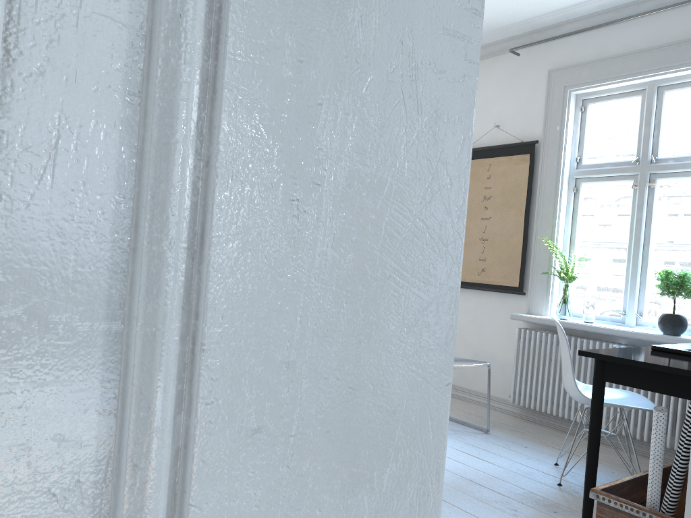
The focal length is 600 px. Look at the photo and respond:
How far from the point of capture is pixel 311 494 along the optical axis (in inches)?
8.6

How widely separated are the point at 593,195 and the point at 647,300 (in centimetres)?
82

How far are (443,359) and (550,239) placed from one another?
425cm

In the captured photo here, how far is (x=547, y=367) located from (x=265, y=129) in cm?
419

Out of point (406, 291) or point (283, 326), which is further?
point (406, 291)

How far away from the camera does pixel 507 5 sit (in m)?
4.00

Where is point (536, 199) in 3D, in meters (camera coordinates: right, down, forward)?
(1.39, -0.52, 4.36)

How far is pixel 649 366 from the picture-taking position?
2.13m

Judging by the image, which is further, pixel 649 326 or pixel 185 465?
pixel 649 326

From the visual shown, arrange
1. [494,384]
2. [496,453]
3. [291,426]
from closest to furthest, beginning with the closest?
[291,426], [496,453], [494,384]

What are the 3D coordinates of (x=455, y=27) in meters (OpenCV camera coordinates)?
(0.05, -0.10, 0.25)

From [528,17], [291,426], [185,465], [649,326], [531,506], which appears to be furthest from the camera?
[528,17]

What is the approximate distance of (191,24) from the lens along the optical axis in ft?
0.60

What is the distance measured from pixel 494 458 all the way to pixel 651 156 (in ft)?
7.07

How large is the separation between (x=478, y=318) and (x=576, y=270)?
86 cm

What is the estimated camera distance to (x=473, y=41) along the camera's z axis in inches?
10.2

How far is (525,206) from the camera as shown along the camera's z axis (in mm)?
4414

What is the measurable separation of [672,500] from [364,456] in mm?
2162

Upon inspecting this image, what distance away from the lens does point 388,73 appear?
23cm

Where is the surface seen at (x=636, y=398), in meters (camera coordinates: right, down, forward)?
(1.52, 0.68, 3.13)

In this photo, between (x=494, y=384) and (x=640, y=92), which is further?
(x=494, y=384)

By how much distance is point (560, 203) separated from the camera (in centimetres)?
424

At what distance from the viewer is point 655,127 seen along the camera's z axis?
3.84 meters
